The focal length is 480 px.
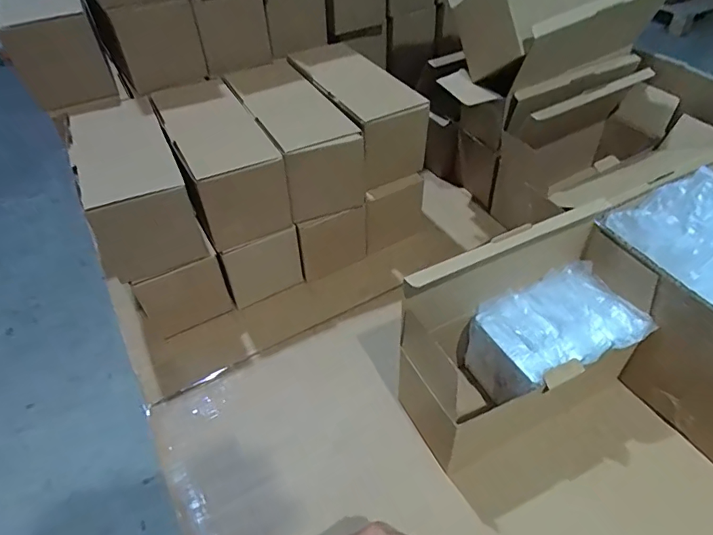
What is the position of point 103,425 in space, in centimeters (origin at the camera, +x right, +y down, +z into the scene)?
(-69.1, 43.3, 132.2)

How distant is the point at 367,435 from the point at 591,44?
544 mm

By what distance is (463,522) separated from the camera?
16.31 inches

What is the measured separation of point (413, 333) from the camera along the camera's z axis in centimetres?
40.3

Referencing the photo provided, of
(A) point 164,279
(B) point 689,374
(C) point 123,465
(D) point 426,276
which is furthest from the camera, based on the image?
(C) point 123,465

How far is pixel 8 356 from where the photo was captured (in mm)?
1482

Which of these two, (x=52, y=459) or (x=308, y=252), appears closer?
(x=308, y=252)

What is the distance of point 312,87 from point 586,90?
348mm

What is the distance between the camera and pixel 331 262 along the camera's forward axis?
62.5 cm

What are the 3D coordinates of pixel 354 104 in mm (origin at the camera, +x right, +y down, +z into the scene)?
(-4, -255, 742)

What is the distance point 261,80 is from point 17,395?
130.7 cm

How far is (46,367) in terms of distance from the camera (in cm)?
145.1

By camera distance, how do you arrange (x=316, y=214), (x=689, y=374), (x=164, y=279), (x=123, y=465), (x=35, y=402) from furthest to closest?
(x=35, y=402) > (x=123, y=465) > (x=316, y=214) > (x=164, y=279) > (x=689, y=374)

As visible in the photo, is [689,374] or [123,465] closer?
[689,374]

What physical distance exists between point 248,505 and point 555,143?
2.015ft

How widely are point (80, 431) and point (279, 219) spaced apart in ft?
3.749

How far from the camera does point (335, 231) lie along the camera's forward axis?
1.957 feet

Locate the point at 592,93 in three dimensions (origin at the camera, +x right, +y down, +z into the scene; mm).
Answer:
(294, -218, 586)

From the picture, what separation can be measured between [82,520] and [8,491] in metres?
0.235

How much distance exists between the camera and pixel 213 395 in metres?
0.508

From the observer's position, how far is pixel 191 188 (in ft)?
1.522

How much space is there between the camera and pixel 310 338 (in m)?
0.559

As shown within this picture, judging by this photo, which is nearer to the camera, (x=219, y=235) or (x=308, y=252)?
(x=219, y=235)
